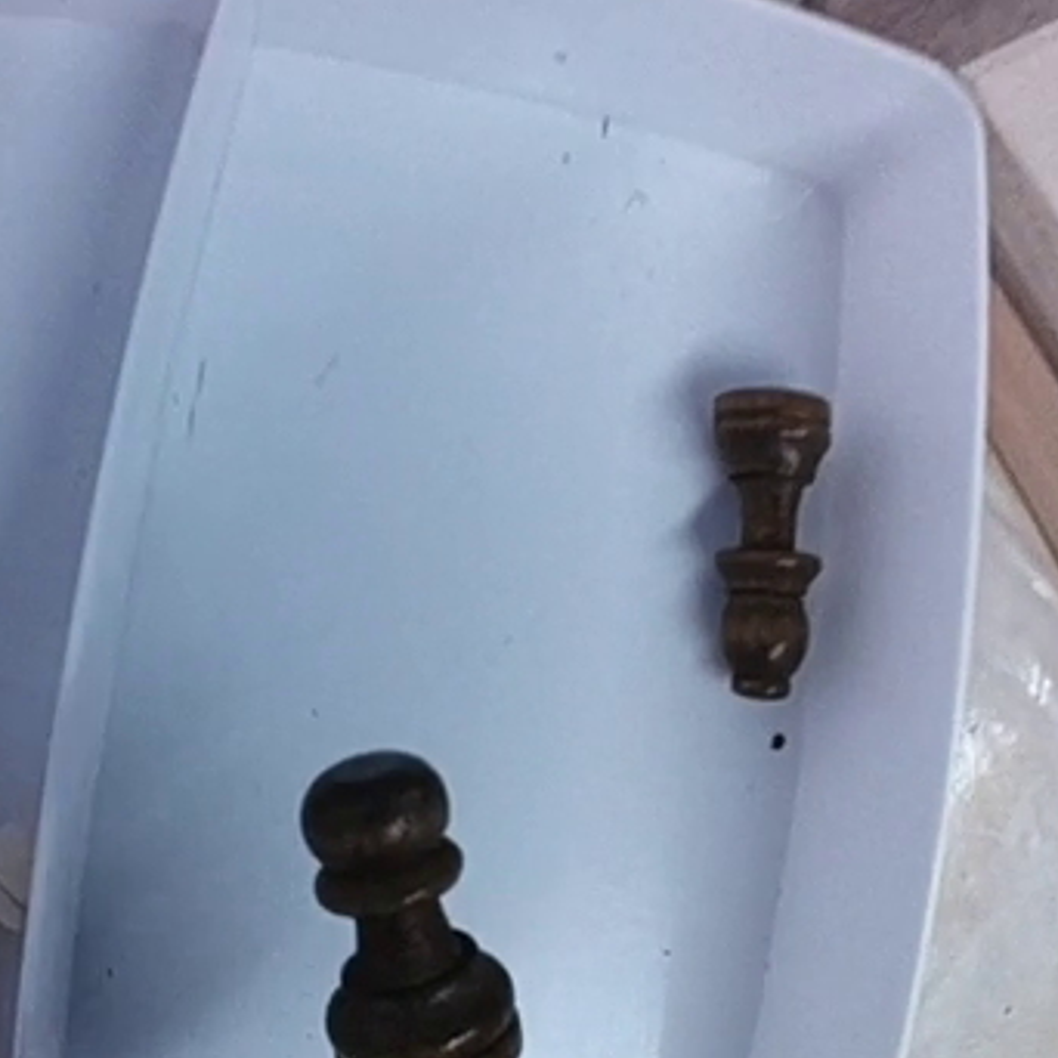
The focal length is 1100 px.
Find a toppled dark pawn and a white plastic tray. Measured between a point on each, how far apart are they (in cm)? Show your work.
Toppled dark pawn: pixel (771, 434), depth ≈ 14.3 cm
White plastic tray: pixel (338, 242), depth ≈ 14.9 cm
Gap across the image ≈ 6.6 cm
Depth gap = 14.9 − 14.3 = 0.6 cm
Distance = √(gap across the image² + depth gap²) = √(6.6² + 0.6²) = 6.6 cm
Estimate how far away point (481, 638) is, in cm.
14.8
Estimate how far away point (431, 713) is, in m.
0.146
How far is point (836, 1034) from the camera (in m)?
0.129
